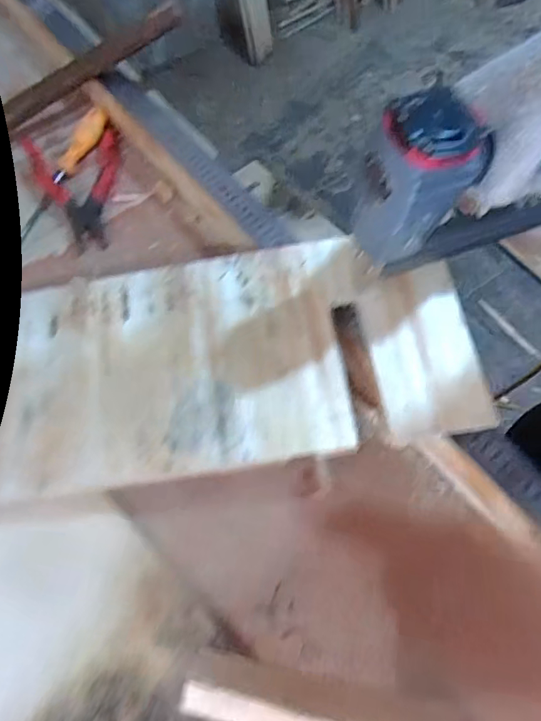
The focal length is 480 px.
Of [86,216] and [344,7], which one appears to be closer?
[86,216]

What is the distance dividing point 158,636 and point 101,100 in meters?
0.628

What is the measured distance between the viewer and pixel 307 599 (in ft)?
1.273

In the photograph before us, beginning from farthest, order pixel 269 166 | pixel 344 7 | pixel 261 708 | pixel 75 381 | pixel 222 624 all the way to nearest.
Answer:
pixel 344 7 → pixel 269 166 → pixel 75 381 → pixel 222 624 → pixel 261 708

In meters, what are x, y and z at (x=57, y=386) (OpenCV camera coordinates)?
(-0.187, 0.023, 0.420)

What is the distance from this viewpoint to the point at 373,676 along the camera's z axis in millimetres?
361

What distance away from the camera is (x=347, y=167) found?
5.445ft

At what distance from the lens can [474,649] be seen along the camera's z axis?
14.73 inches

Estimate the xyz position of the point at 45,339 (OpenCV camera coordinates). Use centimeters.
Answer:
(-20.8, -1.9, 44.1)

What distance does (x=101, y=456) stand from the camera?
1.287 ft

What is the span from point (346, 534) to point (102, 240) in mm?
415

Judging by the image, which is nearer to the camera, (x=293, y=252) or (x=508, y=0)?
(x=293, y=252)

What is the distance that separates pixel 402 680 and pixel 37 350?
0.407 metres

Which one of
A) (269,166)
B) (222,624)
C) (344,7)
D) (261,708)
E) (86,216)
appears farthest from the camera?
(344,7)

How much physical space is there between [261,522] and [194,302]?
203mm

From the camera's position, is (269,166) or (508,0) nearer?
(269,166)

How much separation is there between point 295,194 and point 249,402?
129.1cm

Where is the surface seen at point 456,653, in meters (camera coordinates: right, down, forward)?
(0.146, 0.229, 0.374)

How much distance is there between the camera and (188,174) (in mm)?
543

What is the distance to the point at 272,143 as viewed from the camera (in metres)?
1.683

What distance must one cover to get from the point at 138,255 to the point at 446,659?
0.491 meters

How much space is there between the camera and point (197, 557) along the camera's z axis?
1.310 ft

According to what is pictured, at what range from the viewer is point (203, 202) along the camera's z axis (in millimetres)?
542
